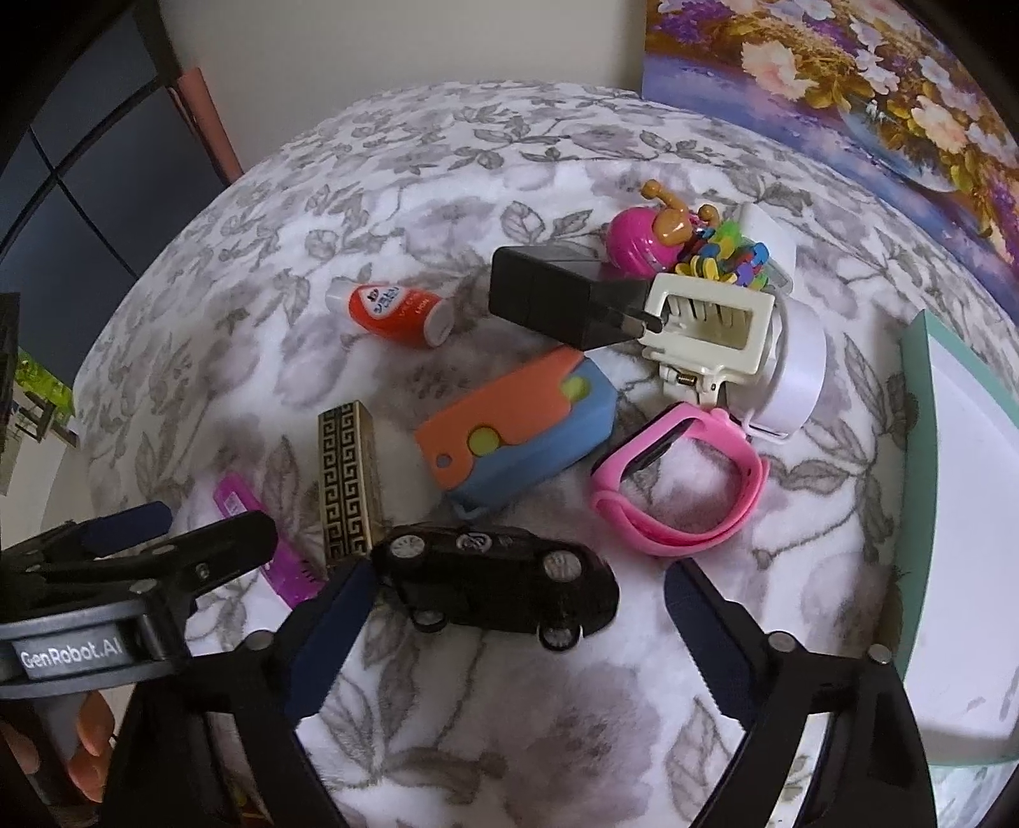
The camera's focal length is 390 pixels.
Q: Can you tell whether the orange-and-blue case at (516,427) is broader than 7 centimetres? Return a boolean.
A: False
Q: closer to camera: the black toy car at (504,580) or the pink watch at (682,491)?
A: black toy car
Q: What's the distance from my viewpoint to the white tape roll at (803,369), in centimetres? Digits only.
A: 10.3
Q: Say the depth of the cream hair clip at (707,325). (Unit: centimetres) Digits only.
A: 13.4
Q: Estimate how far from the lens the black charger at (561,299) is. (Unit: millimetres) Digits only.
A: 130
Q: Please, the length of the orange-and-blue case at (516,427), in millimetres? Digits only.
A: 68
